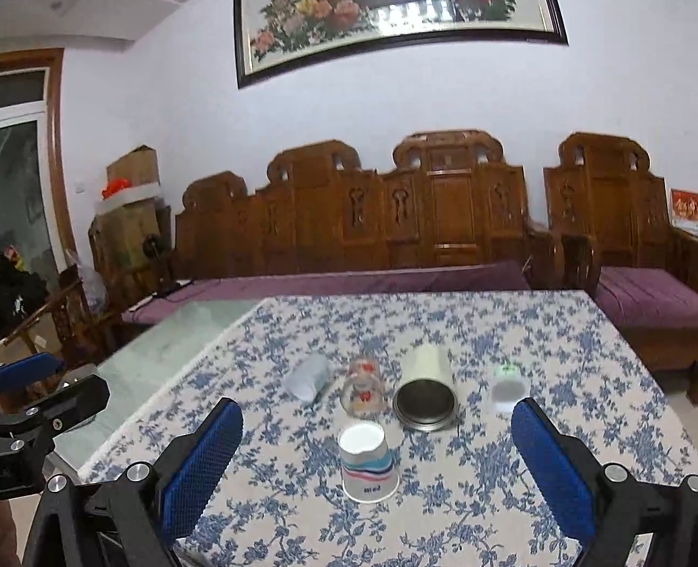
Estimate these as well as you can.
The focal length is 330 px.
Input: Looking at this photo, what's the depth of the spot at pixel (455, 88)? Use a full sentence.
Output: From the look of it, the spot at pixel (455, 88) is 1.38 meters from the camera.
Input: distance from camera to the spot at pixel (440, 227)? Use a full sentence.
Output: The spot at pixel (440, 227) has a depth from the camera of 1.52 meters.
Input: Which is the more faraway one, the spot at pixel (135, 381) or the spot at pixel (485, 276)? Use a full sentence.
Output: Between the spot at pixel (135, 381) and the spot at pixel (485, 276), the greater distance from the camera belongs to the spot at pixel (485, 276).
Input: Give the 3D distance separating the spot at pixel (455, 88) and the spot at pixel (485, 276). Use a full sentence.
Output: The direct distance between the spot at pixel (455, 88) and the spot at pixel (485, 276) works out to 0.94 meters.
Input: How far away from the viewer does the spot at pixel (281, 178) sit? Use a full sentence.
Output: The camera sees the spot at pixel (281, 178) at a depth of 1.78 meters.
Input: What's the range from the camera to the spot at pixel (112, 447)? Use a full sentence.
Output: In this image, the depth of the spot at pixel (112, 447) is roughly 0.45 meters.
